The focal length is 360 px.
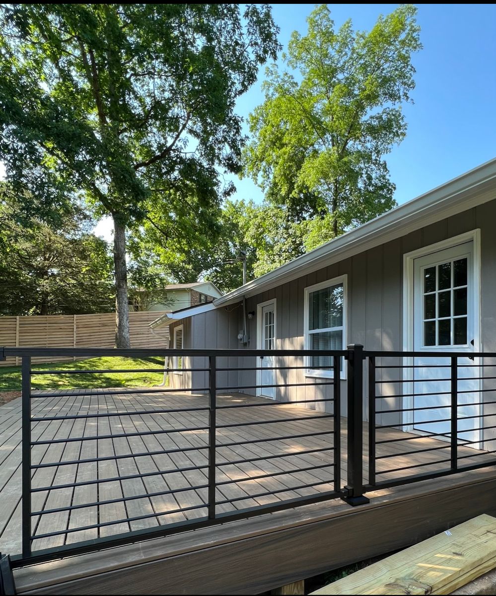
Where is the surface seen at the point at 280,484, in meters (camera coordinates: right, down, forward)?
(0.21, 1.18, 2.28)

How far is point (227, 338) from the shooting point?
25.8 feet

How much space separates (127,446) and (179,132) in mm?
8915

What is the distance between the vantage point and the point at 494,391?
9.68 feet

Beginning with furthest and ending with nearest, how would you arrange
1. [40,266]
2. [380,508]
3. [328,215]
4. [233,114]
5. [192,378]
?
[40,266] > [328,215] > [233,114] > [192,378] > [380,508]

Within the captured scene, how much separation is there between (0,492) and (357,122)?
13.6 metres

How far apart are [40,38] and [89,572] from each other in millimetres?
10427

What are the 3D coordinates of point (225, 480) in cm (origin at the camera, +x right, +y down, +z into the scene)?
(-15, 120, 239)

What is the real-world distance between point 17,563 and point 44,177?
704 cm

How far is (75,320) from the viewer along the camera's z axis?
40.5ft

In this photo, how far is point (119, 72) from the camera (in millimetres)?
8781

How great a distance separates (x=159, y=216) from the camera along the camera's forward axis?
11289 millimetres

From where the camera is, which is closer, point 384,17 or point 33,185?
point 33,185

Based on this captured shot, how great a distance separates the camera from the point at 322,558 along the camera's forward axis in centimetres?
183

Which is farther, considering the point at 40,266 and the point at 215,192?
the point at 40,266

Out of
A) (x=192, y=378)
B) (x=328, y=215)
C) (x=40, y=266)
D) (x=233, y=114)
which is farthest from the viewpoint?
(x=40, y=266)

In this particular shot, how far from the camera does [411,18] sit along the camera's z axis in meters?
11.9

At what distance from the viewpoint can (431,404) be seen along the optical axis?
11.6ft

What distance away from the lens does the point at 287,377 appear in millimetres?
6324

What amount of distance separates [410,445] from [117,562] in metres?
2.63

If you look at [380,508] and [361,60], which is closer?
[380,508]

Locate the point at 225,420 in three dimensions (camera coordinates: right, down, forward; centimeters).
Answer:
(-28, 151, 444)

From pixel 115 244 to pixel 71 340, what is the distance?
4.62m
